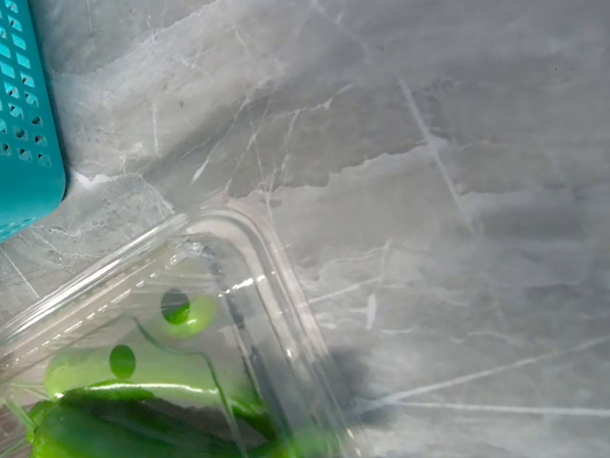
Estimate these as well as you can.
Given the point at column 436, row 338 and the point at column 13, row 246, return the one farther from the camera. The point at column 13, row 246
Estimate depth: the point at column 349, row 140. Around 16.4 centimeters
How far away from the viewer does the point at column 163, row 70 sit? Around 19.2 centimeters
